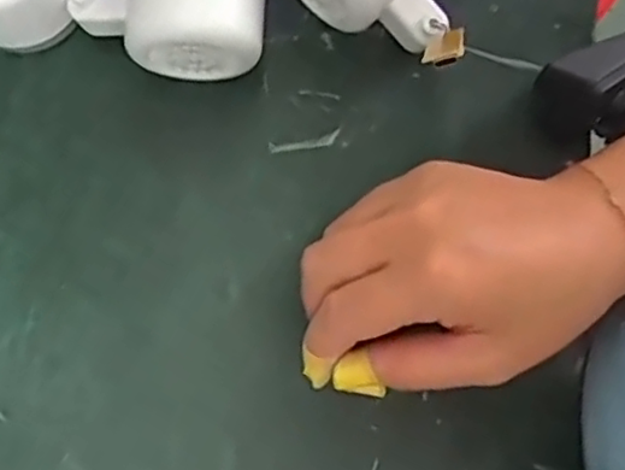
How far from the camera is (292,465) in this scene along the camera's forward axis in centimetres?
32.9

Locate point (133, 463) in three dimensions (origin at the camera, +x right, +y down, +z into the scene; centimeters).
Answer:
(-7.4, 9.3, 32.3)

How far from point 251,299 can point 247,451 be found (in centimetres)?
6.2

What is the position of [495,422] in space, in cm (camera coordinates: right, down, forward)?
(7.7, 7.8, 33.4)

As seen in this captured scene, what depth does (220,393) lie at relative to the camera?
32.9 cm

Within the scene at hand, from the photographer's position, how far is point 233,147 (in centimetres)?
34.1

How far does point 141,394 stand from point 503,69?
221mm

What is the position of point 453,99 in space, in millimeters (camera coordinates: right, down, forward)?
(67, -65, 356)

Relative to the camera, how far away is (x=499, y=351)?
0.293 meters

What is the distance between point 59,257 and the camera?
328 millimetres

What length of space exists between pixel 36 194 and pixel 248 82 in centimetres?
10.8

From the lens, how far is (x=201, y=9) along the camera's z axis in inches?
11.81

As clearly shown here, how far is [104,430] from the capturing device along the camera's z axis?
0.323 metres

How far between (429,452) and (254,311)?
94 mm

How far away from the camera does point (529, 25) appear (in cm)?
35.8

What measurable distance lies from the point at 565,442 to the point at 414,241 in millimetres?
119

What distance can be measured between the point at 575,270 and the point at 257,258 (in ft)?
0.434

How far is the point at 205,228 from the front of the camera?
0.336m
